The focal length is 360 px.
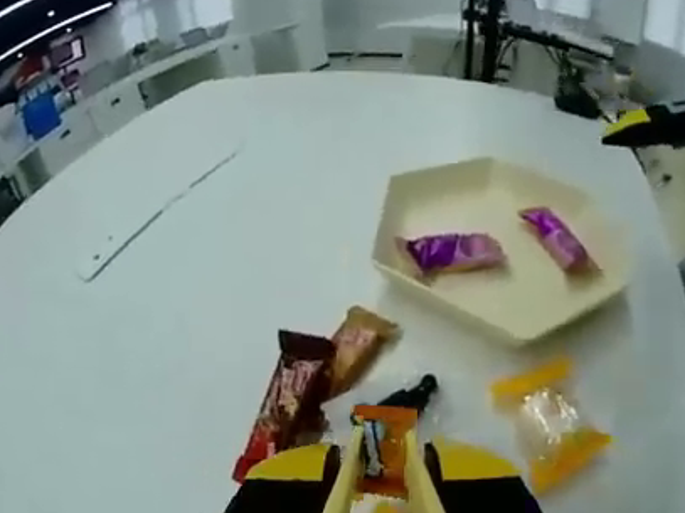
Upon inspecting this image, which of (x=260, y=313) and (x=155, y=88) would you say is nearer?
(x=260, y=313)

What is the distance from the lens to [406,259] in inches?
10.39

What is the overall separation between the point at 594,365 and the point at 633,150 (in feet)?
1.485

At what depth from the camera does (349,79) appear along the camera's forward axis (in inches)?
29.31

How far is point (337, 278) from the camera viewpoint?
0.279 m

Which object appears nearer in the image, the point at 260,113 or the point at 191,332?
the point at 191,332

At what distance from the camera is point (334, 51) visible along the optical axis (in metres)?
4.406

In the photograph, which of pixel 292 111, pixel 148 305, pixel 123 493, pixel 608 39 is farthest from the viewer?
pixel 608 39

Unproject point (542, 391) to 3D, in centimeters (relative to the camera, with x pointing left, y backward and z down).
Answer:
(-11.6, -17.3, 7.7)

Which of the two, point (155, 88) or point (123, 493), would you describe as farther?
point (155, 88)

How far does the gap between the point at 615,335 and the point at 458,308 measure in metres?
0.130

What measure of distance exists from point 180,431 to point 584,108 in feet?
2.514

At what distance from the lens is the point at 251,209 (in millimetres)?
374

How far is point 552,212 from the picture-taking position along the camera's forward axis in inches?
11.83

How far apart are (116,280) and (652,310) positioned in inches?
19.94

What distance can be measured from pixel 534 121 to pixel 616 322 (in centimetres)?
41.3

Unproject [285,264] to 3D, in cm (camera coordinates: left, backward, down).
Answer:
(4.8, -30.0, 0.7)

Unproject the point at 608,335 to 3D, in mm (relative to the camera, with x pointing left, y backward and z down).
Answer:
(-194, -203, 54)

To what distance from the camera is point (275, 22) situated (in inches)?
135.79

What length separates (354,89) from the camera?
67.1cm

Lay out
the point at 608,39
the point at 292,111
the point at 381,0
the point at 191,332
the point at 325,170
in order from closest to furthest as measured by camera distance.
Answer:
the point at 191,332, the point at 325,170, the point at 292,111, the point at 608,39, the point at 381,0

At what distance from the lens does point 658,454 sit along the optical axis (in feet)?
0.423

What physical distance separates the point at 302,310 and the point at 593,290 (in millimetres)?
228
